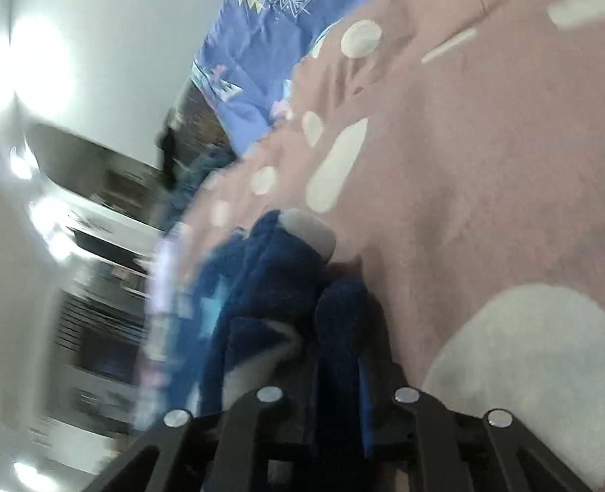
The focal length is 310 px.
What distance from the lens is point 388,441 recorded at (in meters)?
0.06

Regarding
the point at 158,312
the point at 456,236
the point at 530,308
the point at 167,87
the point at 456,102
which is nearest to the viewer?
the point at 530,308

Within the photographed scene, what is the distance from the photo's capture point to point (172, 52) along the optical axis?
104.5 cm

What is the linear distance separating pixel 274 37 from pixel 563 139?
3.111 feet

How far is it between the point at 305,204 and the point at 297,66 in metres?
0.49

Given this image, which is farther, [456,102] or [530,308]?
[456,102]

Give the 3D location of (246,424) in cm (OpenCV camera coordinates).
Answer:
(-1.5, 4.2, 6.3)

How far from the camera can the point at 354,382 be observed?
0.09 meters

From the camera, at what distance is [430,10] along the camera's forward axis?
0.884 ft

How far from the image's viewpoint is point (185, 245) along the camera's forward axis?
84.9 cm

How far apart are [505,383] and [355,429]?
0.05 m

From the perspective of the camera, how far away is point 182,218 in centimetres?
120.1

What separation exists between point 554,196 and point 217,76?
1171mm

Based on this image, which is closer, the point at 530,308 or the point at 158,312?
the point at 530,308

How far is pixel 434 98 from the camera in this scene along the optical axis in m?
0.13

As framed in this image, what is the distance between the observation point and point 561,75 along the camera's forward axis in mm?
66

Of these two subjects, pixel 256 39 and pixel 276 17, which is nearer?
pixel 276 17

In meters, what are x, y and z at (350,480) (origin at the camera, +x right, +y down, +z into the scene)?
(0.012, 0.071, 0.071)

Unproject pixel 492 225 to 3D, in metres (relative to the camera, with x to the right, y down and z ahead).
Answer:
(0.056, -0.007, 0.078)

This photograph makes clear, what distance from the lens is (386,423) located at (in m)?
0.06

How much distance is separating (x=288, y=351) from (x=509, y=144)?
0.10 metres

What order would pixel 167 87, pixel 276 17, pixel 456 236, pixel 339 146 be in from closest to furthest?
1. pixel 456 236
2. pixel 339 146
3. pixel 276 17
4. pixel 167 87

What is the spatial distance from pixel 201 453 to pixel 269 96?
1021mm
